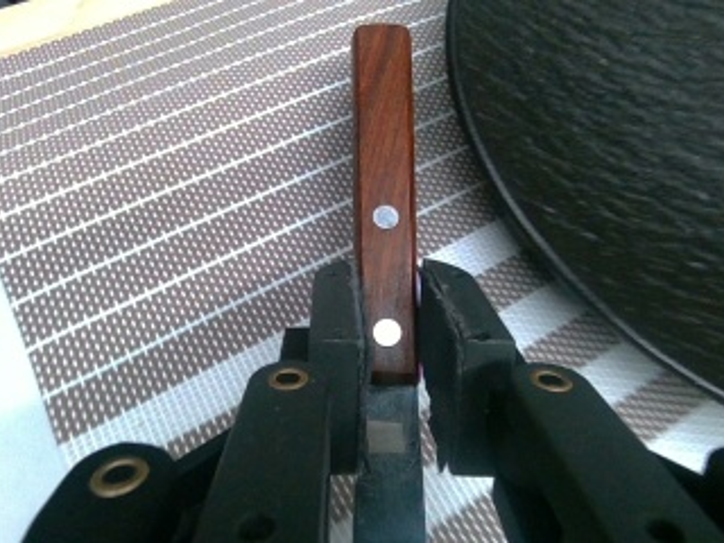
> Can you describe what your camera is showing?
My black gripper fingers are on either side of a utensil with a reddish-brown riveted handle, above a striped woven placemat with a dark, round, textured object to the right.
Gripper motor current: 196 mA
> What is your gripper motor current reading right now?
My gripper motor current reads 196 mA.
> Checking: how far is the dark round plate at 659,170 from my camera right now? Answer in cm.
14.1 cm.
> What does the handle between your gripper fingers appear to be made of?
It appears to be made of wood.
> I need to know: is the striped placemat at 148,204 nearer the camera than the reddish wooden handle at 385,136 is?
No.
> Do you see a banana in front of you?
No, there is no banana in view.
